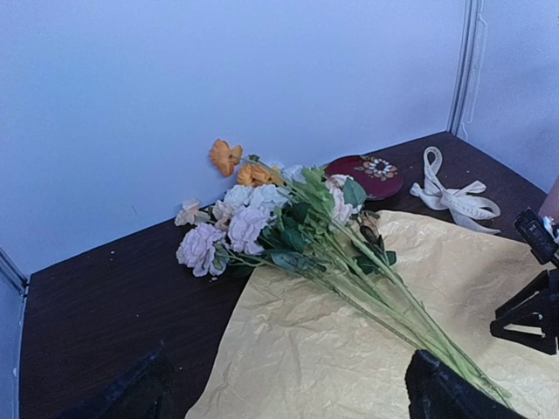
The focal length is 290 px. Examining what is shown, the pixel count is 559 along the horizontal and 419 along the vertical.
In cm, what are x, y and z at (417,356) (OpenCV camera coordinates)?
(4.5, 4.8, 8.8)

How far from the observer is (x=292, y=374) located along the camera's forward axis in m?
0.300

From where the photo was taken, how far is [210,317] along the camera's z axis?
36.4cm

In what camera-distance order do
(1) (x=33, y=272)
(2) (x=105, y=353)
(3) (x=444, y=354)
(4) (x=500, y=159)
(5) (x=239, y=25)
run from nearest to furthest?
(3) (x=444, y=354)
(2) (x=105, y=353)
(5) (x=239, y=25)
(1) (x=33, y=272)
(4) (x=500, y=159)

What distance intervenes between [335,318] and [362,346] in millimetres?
50

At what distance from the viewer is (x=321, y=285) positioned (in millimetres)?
386

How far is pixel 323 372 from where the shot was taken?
0.981 feet

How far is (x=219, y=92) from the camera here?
1.476 ft

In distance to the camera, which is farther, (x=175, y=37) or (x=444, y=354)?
(x=175, y=37)

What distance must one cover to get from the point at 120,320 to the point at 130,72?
1.201 feet

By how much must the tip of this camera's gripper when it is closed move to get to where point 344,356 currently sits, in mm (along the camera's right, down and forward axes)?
(65, 108, 219)

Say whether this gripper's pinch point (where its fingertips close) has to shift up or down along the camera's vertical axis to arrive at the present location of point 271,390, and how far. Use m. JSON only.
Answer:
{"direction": "down", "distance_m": 0.136}

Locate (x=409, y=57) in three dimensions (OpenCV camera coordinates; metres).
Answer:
(0.283, -0.374, 0.573)

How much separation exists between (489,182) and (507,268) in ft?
0.910

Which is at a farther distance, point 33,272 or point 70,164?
point 33,272

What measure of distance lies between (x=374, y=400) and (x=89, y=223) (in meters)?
0.527

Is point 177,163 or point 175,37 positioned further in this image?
point 177,163

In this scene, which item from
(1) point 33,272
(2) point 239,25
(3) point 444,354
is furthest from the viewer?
(1) point 33,272

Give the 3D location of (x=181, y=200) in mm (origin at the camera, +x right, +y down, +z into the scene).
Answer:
(-199, -34, 527)

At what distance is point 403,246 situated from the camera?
424mm

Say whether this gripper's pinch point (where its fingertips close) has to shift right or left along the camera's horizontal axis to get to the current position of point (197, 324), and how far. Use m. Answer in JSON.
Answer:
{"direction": "left", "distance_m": 0.118}

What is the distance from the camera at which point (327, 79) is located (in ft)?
1.721

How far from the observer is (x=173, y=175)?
494 mm

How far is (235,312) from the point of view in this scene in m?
0.358

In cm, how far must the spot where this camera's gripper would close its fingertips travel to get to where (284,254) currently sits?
28.6

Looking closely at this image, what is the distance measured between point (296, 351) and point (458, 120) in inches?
31.79

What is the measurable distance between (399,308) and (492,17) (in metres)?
0.768
